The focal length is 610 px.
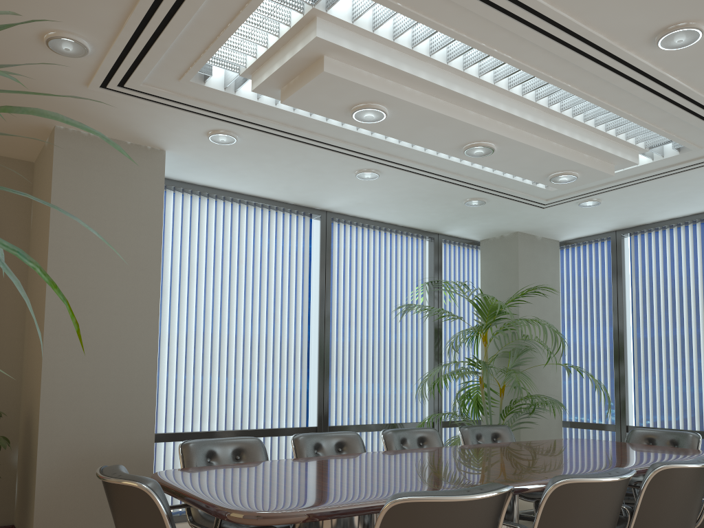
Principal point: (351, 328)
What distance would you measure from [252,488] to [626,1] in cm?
287

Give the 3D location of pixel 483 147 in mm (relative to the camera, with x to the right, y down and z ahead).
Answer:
(883, -1215, 4068)

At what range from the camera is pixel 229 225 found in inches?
231

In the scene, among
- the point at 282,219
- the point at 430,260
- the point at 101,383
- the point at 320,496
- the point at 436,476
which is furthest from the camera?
the point at 430,260

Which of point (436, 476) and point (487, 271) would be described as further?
point (487, 271)

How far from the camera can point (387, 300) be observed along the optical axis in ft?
22.8

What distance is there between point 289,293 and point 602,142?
3.25m

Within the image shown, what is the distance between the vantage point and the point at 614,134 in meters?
4.38

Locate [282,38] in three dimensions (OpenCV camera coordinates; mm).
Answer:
(-361, -1515, 3171)

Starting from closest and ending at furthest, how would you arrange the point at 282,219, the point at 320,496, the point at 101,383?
the point at 320,496
the point at 101,383
the point at 282,219

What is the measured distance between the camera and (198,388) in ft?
18.3

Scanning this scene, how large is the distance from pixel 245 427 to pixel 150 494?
344cm

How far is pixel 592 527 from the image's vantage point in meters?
2.74

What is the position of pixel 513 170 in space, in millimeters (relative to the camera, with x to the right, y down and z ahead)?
(1226, -1193, 4590)

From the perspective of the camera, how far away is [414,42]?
10.6 ft

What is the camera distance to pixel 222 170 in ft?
17.1

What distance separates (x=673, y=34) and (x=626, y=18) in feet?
0.95

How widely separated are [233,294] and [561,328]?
4267 millimetres

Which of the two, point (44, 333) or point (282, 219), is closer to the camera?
point (44, 333)

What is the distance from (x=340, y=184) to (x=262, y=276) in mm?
1220

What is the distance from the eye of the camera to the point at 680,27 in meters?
3.00

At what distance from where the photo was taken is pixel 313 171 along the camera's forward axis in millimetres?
5202

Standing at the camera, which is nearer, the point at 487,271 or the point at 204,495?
the point at 204,495
